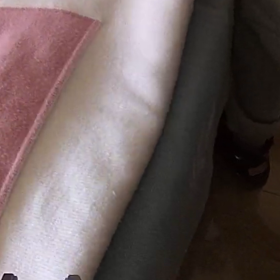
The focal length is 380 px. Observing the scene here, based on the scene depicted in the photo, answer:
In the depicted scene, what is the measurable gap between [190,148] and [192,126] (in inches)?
0.60

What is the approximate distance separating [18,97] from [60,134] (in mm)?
45

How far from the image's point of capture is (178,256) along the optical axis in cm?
21.9

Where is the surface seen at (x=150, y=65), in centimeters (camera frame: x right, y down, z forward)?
(0.9, -5.1, 25.6)

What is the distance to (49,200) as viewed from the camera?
0.21 meters

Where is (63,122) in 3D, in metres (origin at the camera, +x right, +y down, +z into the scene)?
(-0.050, -0.012, 0.244)

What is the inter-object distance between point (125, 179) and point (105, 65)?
0.305ft

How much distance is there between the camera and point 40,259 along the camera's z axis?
19.4 centimetres

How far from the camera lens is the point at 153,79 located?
24.9 cm

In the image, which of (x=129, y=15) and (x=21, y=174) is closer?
(x=21, y=174)

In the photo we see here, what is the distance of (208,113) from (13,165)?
5.27 inches

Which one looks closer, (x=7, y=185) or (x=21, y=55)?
(x=7, y=185)

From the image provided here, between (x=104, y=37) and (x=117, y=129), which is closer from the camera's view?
(x=117, y=129)

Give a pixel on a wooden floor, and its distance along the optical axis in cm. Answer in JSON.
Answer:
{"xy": [269, 232], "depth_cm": 69.3}

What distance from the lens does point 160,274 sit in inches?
7.97

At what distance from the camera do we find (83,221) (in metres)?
0.20

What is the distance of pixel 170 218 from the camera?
216 millimetres

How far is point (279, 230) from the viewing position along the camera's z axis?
2.276ft
